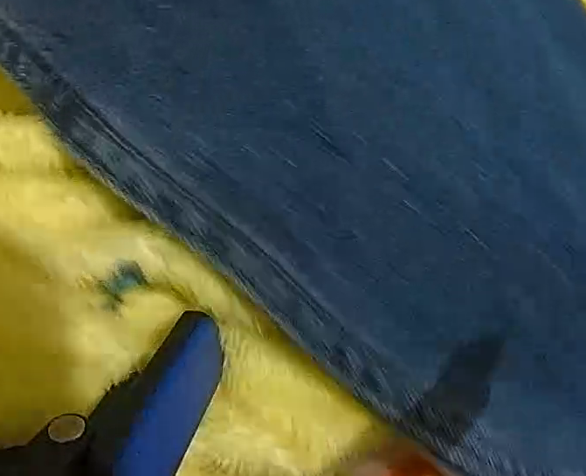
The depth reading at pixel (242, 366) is 116mm.
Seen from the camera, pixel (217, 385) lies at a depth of 107mm.
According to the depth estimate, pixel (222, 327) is 114mm from the camera.
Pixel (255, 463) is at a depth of 117mm.
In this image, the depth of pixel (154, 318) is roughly 106mm.
